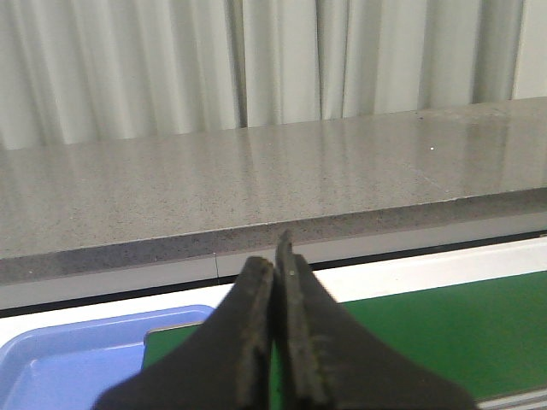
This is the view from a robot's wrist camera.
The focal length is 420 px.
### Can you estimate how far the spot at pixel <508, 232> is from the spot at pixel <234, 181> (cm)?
47.6

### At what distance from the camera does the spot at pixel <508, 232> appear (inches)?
27.2

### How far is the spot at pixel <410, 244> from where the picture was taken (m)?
0.669

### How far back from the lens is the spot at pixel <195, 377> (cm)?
6.4

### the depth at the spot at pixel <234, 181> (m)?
0.787

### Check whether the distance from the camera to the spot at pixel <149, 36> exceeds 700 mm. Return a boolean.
True

